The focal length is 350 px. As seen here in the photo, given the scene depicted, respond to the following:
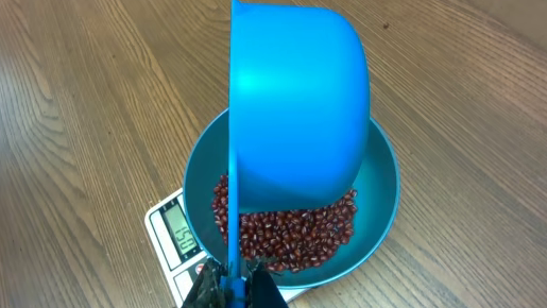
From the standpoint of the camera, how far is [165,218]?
1.185 feet

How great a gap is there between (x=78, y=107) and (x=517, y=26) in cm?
57.2

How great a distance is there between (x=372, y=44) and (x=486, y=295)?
30.1 cm

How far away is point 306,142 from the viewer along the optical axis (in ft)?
0.33

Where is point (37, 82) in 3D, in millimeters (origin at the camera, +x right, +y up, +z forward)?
(-369, 112, 505)

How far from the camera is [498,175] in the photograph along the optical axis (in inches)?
13.95

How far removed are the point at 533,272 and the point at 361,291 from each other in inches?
5.72

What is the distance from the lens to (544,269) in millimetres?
314

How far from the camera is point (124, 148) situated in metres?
0.43

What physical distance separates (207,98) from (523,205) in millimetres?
356

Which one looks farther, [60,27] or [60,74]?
[60,27]

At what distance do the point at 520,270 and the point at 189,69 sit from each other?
426mm

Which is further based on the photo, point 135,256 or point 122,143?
point 122,143

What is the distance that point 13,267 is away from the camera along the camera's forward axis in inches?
14.71

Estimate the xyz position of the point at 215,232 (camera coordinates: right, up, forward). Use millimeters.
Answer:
(-51, -67, 292)

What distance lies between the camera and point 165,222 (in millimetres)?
359

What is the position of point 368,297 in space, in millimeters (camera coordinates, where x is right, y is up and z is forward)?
(85, -130, 319)

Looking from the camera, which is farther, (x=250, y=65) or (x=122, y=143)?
(x=122, y=143)

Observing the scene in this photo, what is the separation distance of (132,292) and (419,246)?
0.946 feet

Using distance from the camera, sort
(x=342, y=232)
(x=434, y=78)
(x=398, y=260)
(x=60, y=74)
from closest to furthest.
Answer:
(x=342, y=232), (x=398, y=260), (x=434, y=78), (x=60, y=74)

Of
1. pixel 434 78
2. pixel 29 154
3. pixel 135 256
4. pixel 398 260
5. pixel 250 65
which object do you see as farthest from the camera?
pixel 29 154

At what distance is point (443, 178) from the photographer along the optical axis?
359 millimetres

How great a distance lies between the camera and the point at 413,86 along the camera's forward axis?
41.2 centimetres
